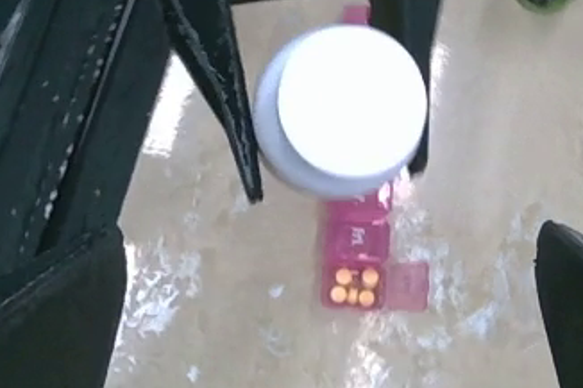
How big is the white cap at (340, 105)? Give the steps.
True size ≈ 4.6 cm
Edge pixels: (340, 25), (340, 197)
Size in the image = 197 - 25 = 172 px
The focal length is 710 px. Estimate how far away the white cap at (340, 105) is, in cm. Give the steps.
Distance = focal length × true size / size in the image = 710 × 4.6 / 172 = 19.0 cm
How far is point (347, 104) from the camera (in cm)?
17.8
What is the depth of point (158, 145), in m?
0.46
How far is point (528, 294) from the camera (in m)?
0.46
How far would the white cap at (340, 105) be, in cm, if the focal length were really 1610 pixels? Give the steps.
Distance = focal length × true size / size in the image = 1610 × 4.6 / 172 = 43.1 cm
